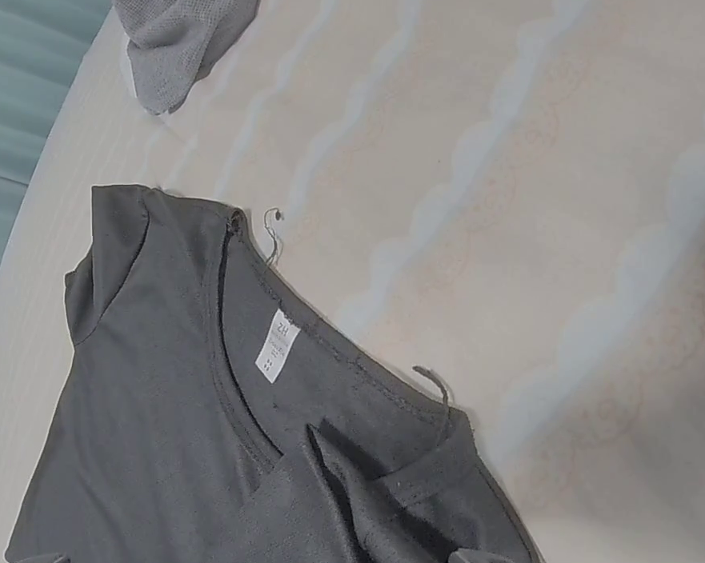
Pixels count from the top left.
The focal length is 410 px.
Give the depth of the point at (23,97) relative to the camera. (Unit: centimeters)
113.5 cm
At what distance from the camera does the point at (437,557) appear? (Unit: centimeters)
12.2 cm
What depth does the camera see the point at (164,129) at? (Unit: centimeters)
36.6 cm
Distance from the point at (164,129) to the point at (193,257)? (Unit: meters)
0.189 m
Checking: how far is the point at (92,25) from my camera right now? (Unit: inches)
45.4 in
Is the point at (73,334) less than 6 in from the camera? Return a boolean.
false
